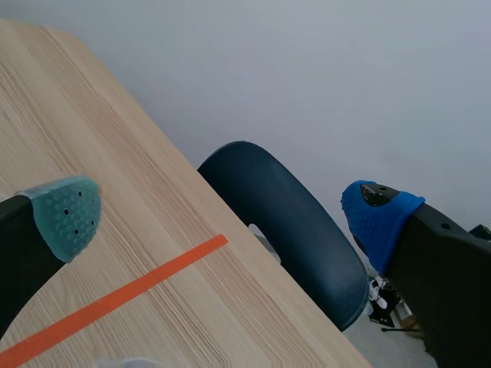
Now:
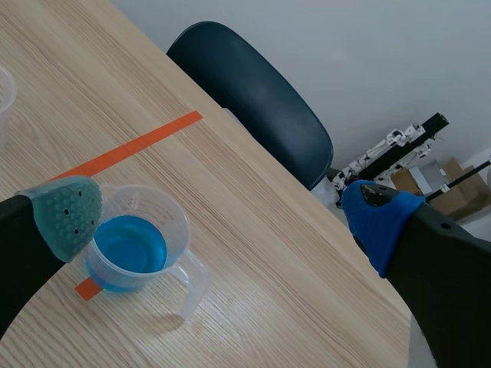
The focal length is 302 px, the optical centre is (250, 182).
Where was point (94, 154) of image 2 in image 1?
[105, 291]
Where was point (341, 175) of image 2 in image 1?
[375, 284]
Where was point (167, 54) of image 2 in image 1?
[198, 170]
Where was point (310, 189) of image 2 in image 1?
[343, 329]
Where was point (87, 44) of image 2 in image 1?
[123, 165]
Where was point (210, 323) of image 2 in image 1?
out of view
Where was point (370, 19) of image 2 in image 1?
[400, 133]
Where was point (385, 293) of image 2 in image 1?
out of view
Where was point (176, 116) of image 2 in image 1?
[200, 242]
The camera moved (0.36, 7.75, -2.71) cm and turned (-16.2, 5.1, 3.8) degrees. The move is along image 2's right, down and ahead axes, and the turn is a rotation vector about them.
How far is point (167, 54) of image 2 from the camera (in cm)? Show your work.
In image 1: (198, 170)
Lens distortion: small
Without the rotation = (198, 170) rotated by (16.2, -5.1, -3.8) degrees = (162, 85)
Shift in y = 85 - 54 = 31 px
Pixels from centre = 85 - 182 = -97 px
Depth = (focal length · move down - pixels from centre · move ahead) / shift = (302 · 7.75 - (-97) · (-2.71)) / 31 = (2340.5 - 262.87) / 31 = 2077.63 / 31 = 67.0 cm
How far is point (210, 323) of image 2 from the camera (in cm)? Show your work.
In image 1: out of view, so can't triangulate
Depth by eye ≈ 35.1 cm
